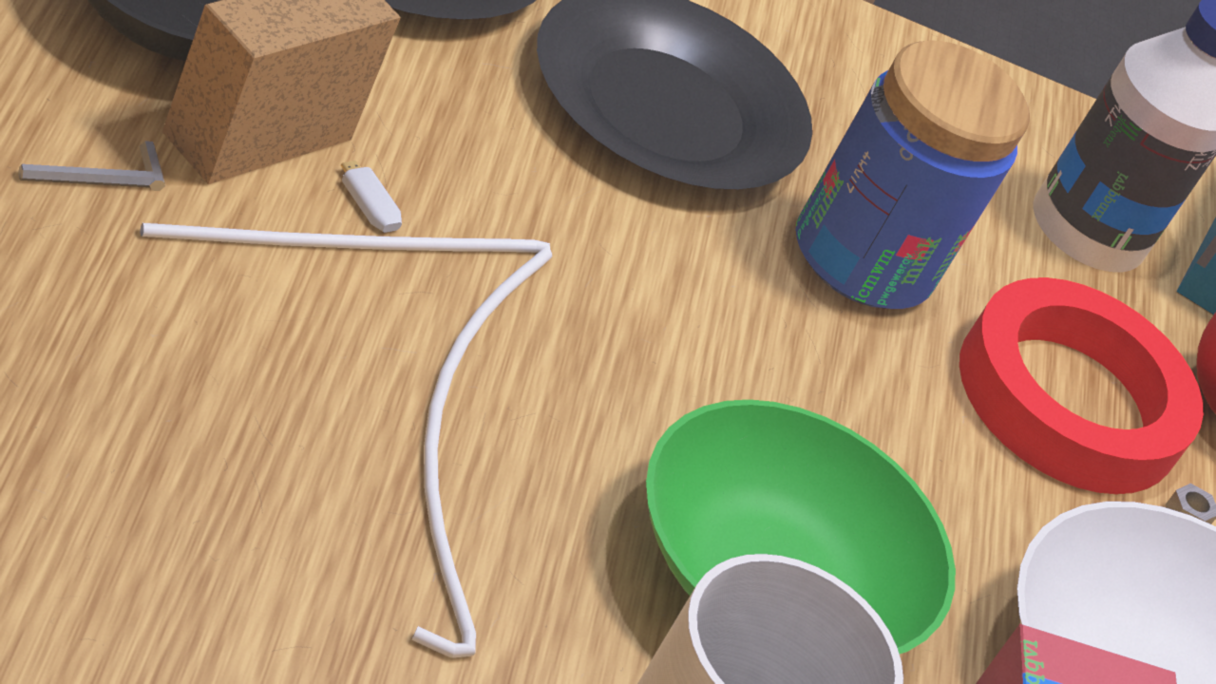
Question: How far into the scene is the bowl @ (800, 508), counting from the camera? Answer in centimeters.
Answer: 114.6 cm

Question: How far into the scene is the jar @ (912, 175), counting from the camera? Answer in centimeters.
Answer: 120.6 cm

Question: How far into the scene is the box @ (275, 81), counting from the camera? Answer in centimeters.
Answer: 113.7 cm

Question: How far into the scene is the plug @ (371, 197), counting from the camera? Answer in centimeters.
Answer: 118.1 cm

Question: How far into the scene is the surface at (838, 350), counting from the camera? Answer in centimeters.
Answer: 123.6 cm

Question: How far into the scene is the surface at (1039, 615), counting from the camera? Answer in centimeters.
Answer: 113.9 cm

